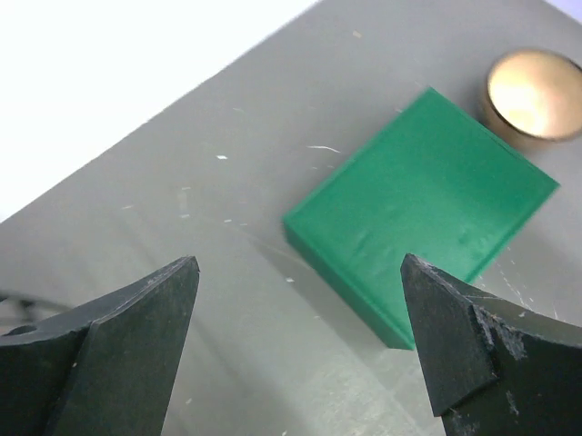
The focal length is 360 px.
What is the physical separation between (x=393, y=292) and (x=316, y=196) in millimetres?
118

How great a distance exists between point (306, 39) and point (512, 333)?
55.2 centimetres

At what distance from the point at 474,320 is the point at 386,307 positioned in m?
0.251

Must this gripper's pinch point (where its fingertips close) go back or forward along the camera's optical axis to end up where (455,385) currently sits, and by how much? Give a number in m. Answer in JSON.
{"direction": "back", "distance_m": 0.051}

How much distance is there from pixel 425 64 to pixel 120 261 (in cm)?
49.6

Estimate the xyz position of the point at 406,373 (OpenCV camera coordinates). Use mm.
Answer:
(121, 169, 384)

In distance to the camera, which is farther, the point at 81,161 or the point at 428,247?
the point at 81,161

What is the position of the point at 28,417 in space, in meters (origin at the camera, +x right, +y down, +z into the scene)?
(-0.047, 0.035, 0.062)

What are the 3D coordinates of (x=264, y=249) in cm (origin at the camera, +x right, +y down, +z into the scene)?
(-3.8, 3.7, 43.3)

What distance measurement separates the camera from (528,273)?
1.359ft

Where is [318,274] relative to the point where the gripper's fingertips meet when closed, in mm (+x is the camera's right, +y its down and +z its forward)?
(26, 47, 271)

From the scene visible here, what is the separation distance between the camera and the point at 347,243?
0.344 metres

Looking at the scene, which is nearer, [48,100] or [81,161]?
[48,100]

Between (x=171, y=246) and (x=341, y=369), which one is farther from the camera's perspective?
(x=171, y=246)

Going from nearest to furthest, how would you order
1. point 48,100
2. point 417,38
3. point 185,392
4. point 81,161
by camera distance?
point 185,392 < point 48,100 < point 81,161 < point 417,38

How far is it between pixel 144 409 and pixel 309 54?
0.526 m

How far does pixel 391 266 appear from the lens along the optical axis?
0.336 metres

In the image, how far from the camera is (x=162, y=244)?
43.8 cm

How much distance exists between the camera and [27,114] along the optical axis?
16.08 inches

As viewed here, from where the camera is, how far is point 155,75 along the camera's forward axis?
494 millimetres

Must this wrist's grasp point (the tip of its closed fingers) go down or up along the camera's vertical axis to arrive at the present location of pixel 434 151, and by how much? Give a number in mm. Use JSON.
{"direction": "up", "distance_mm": 90}

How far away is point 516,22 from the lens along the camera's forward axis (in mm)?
538

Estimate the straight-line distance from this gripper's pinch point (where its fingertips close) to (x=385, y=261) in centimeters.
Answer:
20.7

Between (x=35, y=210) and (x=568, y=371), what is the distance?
1.815 feet

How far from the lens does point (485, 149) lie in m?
0.370

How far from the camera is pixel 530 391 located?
6.6 centimetres

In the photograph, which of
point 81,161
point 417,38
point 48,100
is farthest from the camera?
point 417,38
